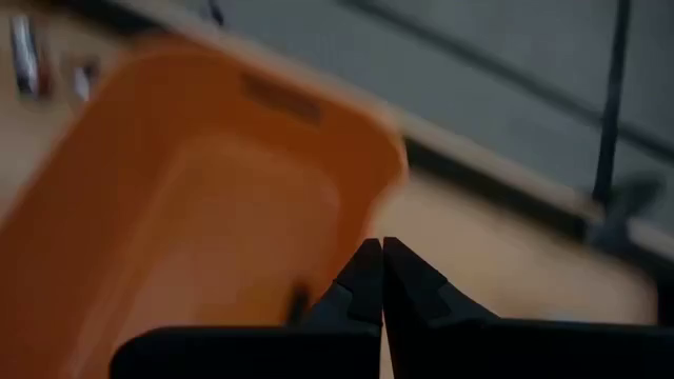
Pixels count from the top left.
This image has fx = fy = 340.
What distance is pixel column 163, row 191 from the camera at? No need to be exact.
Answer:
0.22 meters.
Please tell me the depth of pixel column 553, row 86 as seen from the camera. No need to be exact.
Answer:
1.27 meters.
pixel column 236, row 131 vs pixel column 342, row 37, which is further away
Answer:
Pixel column 342, row 37.
